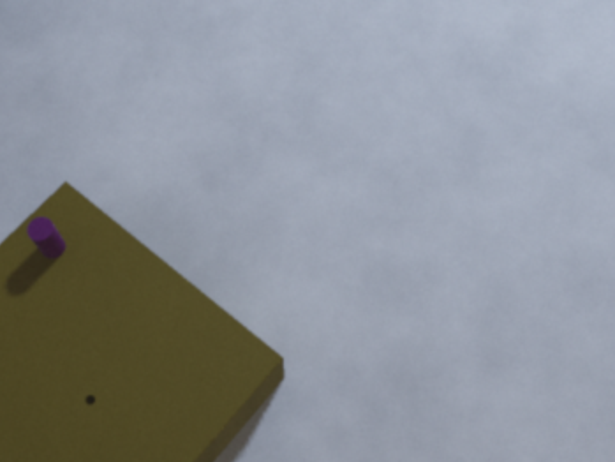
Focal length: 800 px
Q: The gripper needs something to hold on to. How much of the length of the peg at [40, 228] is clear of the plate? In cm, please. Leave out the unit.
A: 2.2
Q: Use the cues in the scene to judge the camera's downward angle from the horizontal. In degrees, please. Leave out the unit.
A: 66
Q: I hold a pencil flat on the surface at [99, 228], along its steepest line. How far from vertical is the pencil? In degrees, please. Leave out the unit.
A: 90
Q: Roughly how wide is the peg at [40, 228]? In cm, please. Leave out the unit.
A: 1.2
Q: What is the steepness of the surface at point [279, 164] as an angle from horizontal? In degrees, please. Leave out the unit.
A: 0
